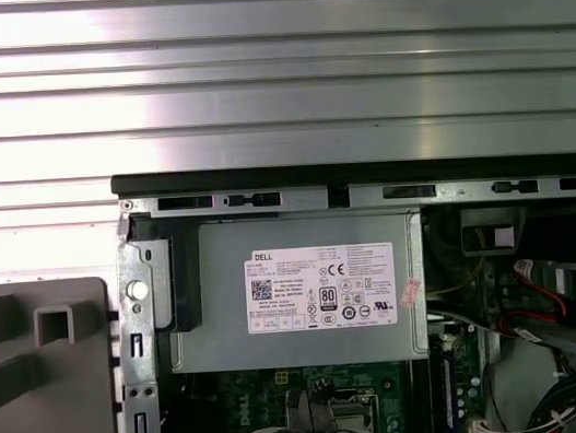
camera-to-surface at (321, 154) distance = 39 centimeters
3D distance between the surface at (434, 62) and the surface at (496, 206) = 22 centimeters
distance from the surface at (172, 259) to the surface at (261, 376) = 18 centimeters
camera-to-surface at (261, 376) distance = 35 centimeters
